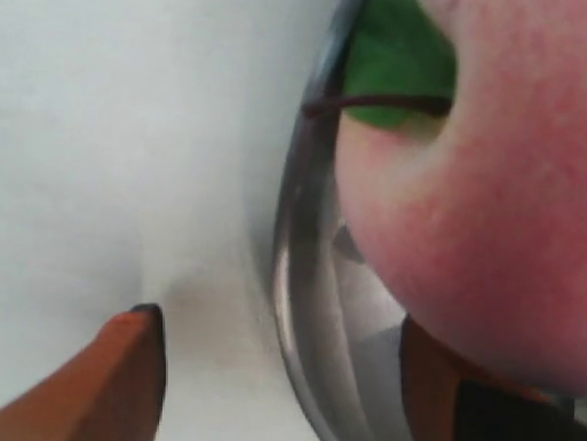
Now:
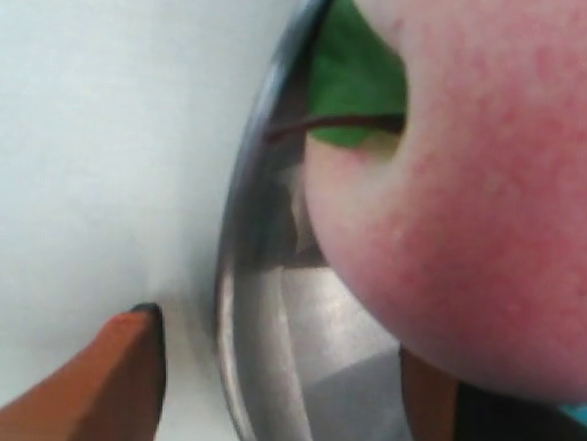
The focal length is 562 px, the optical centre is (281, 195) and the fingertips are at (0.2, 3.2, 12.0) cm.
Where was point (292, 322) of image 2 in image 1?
[340, 284]
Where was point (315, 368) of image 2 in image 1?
[359, 323]
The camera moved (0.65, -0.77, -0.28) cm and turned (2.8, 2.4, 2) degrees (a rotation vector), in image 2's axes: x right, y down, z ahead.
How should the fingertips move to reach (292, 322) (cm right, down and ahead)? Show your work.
In image 1: (340, 284)
Lens distortion: small
Without the rotation = (340, 284) rotated by (-2.8, -2.4, -2) degrees = (320, 310)
Shift in x = 320 - 292 = 28 px
Pixels from centre = 320 - 281 = 39 px
Depth = (focal length * move right - pixels from centre * move ahead) / shift = (562 * 0.65 - 39 * (-0.28)) / 28 = (365.3 - (-10.92)) / 28 = 376.22 / 28 = 13.4 cm
Right of the camera = (x - centre x) * depth / focal length = (292 - 281) * 13.4 / 562 = 0.3 cm
Down from the camera = (y - centre y) * depth / focal length = (322 - 195) * 13.4 / 562 = 3.0 cm
From the fingertips = (right, down, depth) - fingertips = (0.3, 3.0, 13.4) - (0.2, 3.2, 12.0) = (0.1, -0.2, 1.4) cm
Would the fingertips close on that exact spot? maybe
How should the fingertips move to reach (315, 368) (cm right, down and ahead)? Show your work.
In image 1: (359, 323)
Lens distortion: small
Without the rotation = (359, 323) rotated by (-2.8, -2.4, -2) degrees = (341, 349)
Shift in x = 341 - 315 = 26 px
Pixels from centre = 341 - 281 = 60 px
Depth = (focal length * move right - pixels from centre * move ahead) / shift = (562 * 0.65 - 60 * (-0.28)) / 26 = (365.3 - (-16.8)) / 26 = 382.1 / 26 = 14.7 cm
Right of the camera = (x - centre x) * depth / focal length = (315 - 281) * 14.7 / 562 = 0.9 cm
Down from the camera = (y - centre y) * depth / focal length = (368 - 195) * 14.7 / 562 = 4.5 cm
From the fingertips = (right, down, depth) - fingertips = (0.9, 4.5, 14.7) - (0.2, 3.2, 12.0) = (0.7, 1.3, 2.7) cm
Would the fingertips close on that exact spot? no
